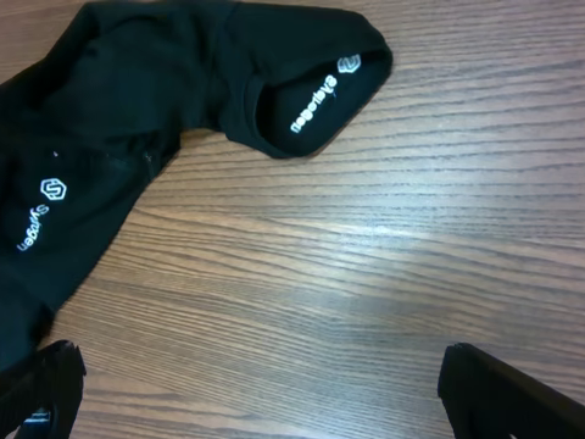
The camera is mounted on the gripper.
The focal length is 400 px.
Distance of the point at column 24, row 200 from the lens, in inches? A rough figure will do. 14 in
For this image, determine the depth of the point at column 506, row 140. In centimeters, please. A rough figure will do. 28 cm
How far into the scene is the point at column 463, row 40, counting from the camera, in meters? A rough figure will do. 0.29 m
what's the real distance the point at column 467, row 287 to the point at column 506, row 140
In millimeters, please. 104 mm
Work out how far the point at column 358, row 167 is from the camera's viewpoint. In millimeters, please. 308 mm
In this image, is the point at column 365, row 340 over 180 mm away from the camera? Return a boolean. true
